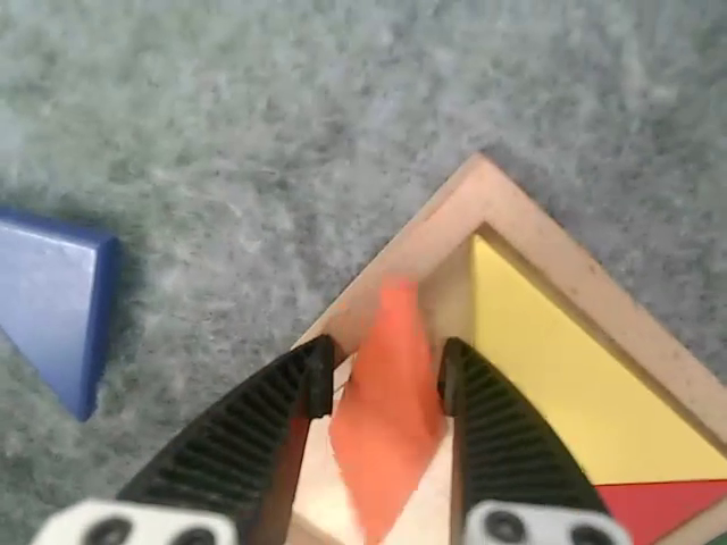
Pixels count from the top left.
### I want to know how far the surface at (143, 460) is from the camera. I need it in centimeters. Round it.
approx. 15 centimeters

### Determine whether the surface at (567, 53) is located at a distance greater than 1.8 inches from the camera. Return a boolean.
true

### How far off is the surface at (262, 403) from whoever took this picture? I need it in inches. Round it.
approx. 4 inches

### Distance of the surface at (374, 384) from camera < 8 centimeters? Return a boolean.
false

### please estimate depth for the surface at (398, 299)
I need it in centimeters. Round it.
approx. 12 centimeters

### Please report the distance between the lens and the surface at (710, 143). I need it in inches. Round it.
approx. 4 inches

